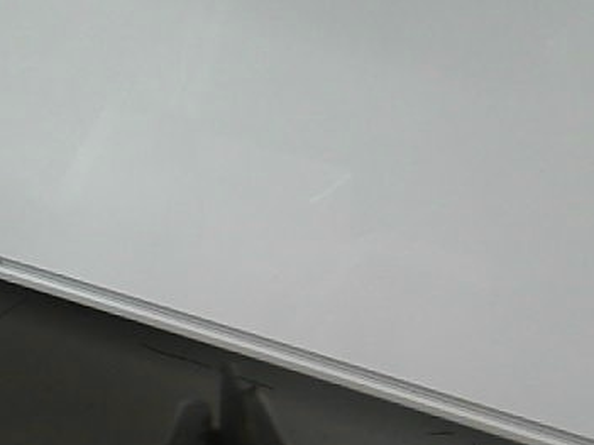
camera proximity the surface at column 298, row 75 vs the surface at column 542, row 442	the surface at column 298, row 75
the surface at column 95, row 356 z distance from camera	120.0 cm
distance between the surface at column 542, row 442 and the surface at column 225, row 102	26.6 cm
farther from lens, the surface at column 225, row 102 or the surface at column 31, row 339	the surface at column 31, row 339
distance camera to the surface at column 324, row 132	43.3 cm
